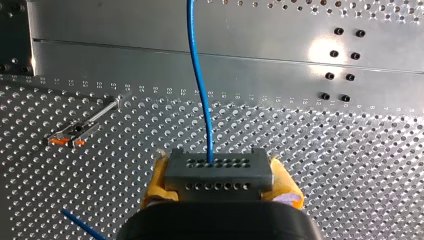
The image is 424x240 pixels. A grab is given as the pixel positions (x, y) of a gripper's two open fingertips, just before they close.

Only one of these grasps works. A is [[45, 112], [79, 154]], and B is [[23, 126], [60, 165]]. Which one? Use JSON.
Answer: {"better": "A", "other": "misses"}

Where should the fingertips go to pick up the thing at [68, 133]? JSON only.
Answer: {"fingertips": [[35, 133], [113, 132]]}

